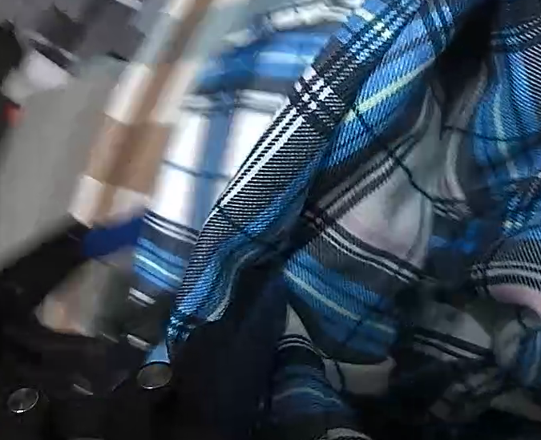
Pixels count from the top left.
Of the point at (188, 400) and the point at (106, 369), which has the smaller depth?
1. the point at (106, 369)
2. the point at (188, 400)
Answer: 2
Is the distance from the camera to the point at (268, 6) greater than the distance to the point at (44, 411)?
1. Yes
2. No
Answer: 1
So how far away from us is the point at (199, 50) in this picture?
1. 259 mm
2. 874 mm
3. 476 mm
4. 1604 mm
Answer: 3
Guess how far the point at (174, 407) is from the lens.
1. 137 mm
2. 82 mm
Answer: 2
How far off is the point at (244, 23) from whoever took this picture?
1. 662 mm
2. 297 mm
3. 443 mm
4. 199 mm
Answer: 3
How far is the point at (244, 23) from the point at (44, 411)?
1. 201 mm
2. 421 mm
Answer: 2
